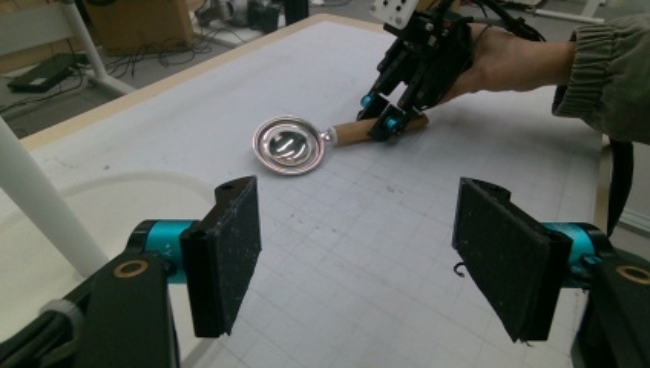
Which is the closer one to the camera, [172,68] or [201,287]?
[201,287]

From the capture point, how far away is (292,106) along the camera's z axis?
425mm

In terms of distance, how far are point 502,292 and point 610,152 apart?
41.1cm

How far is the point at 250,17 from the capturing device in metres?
2.306

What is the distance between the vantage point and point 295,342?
207 millimetres

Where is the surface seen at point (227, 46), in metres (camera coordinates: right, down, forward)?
(-0.640, -0.899, 2.194)

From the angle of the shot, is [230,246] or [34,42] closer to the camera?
[230,246]

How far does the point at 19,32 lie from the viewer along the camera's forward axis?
142.2 centimetres

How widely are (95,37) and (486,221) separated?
2645 millimetres

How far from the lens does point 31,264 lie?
0.762ft

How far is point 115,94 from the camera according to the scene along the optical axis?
5.461 ft

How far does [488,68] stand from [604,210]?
0.566 feet

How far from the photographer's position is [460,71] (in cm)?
32.2

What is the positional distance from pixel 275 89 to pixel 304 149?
0.524ft

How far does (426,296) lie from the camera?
0.231 meters

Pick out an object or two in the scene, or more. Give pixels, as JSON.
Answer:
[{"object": "small black hook", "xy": [457, 269]}]

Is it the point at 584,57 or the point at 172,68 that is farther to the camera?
the point at 172,68

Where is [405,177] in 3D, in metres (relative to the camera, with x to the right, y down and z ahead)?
(0.080, -0.005, 0.326)
